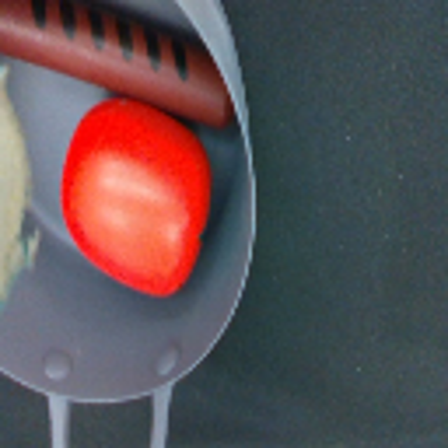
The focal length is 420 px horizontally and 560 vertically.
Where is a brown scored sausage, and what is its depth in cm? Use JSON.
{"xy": [131, 61], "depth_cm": 16.9}
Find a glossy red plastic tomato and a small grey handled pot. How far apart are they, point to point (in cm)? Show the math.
Glossy red plastic tomato: pixel (138, 194), depth ≈ 16.1 cm
Small grey handled pot: pixel (208, 334), depth ≈ 16.8 cm
Gap across the image ≈ 4.9 cm
Depth gap = 16.8 - 16.1 = 0.7 cm
Distance = √(gap across the image² + depth gap²) = √(4.9² + 0.7²) = 4.9 cm
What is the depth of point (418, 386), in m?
0.229
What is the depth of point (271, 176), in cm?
19.0
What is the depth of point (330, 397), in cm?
23.8
